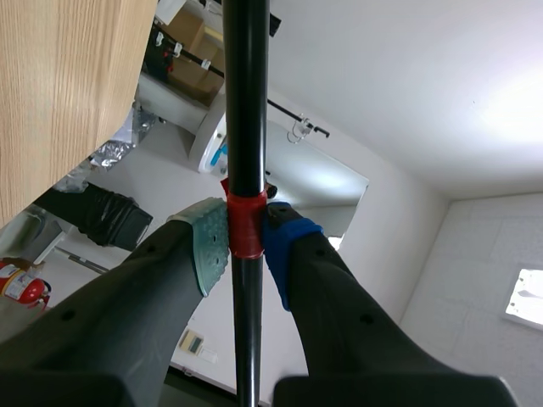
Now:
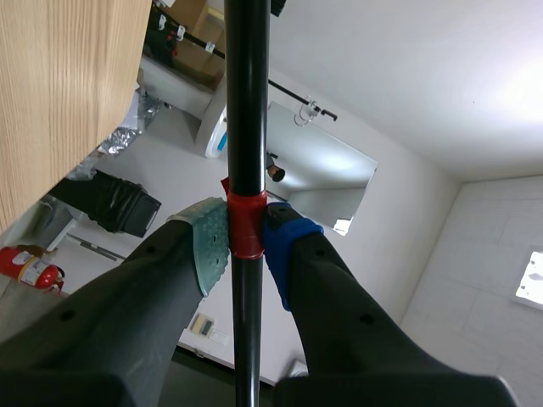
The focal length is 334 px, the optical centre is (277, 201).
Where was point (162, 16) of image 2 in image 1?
[160, 33]
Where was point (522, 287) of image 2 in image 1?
[511, 304]
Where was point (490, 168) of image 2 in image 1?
[478, 186]
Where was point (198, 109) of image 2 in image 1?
[192, 125]
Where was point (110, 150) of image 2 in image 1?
[103, 163]
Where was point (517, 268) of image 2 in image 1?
[506, 285]
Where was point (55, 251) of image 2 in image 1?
[42, 264]
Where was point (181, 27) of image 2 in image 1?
[178, 44]
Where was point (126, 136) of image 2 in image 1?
[120, 149]
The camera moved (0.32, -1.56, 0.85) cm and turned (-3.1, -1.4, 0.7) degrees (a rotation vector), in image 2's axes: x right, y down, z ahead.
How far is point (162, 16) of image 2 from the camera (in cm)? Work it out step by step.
Same point in image 1: (160, 33)
Lens distortion: small
Without the rotation = (160, 33) rotated by (3.1, 1.4, -0.7) degrees = (164, 13)
Shift in y = 13 - 16 = -3 px, too small to triangulate
Estimated depth ≈ 148.4 cm
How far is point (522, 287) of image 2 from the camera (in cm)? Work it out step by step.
Same point in image 1: (511, 304)
Lens distortion: small
Without the rotation = (511, 304) rotated by (3.1, 1.4, -0.7) degrees = (521, 283)
Shift in y = 283 - 287 = -4 px, too small to triangulate
Estimated depth ≈ 180.4 cm
